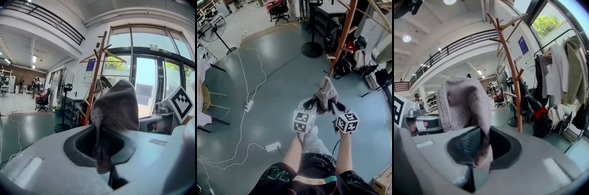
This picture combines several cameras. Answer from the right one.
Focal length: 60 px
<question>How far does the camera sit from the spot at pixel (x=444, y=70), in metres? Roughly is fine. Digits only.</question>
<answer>2.02</answer>
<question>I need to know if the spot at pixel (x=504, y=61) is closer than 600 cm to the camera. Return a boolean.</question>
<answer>true</answer>
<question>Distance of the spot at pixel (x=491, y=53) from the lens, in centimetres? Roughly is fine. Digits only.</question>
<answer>204</answer>
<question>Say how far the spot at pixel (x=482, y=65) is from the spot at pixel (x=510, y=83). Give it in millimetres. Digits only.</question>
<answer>3126</answer>
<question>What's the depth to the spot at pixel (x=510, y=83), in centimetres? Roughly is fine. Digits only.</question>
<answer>115</answer>
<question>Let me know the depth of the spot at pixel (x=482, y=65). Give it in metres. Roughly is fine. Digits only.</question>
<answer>3.48</answer>
